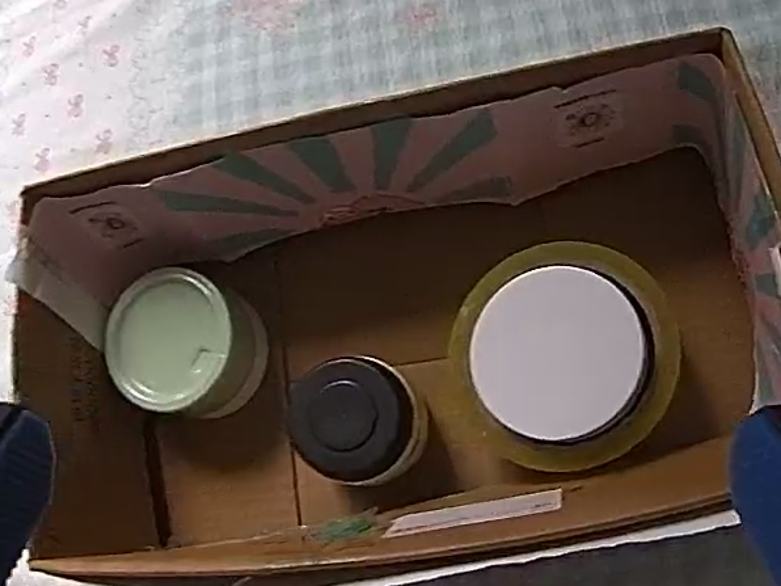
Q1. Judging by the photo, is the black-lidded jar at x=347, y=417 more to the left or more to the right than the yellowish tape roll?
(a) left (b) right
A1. (a)

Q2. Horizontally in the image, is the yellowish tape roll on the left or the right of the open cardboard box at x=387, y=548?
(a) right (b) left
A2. (a)

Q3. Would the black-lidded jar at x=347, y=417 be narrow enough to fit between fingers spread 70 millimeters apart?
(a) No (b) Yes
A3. (b)

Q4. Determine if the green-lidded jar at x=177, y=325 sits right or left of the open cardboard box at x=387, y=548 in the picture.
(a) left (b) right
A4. (a)

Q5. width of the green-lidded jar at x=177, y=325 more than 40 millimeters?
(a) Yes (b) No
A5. (a)

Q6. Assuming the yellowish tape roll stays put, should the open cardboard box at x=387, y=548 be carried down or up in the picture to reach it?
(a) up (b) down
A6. (a)

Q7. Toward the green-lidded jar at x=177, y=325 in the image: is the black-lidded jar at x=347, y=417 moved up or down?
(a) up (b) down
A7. (a)

